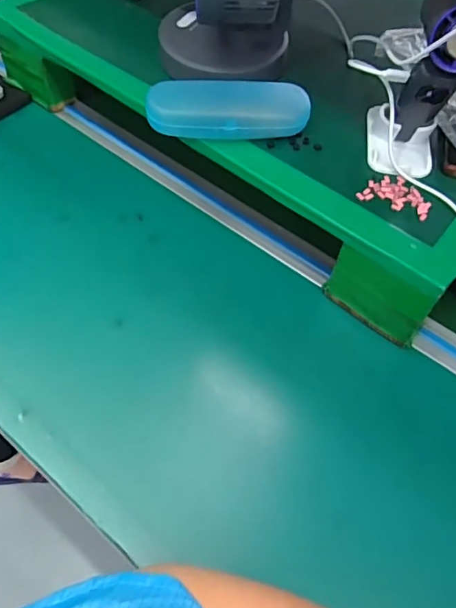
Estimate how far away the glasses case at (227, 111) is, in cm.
49.0
